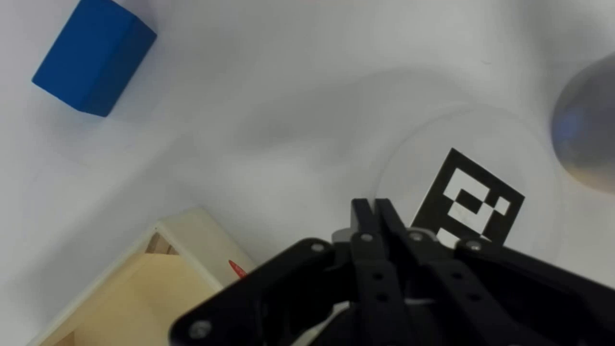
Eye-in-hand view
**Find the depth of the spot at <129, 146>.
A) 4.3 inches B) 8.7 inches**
B) 8.7 inches

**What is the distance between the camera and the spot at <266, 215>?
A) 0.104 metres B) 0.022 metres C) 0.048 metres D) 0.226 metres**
D) 0.226 metres

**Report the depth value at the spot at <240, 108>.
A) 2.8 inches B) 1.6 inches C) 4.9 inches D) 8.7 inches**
D) 8.7 inches

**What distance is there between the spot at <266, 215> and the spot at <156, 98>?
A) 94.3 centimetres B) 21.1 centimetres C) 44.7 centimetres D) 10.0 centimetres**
D) 10.0 centimetres

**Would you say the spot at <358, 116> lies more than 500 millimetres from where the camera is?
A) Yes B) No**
B) No

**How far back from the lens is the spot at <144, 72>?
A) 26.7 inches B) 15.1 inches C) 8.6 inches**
C) 8.6 inches

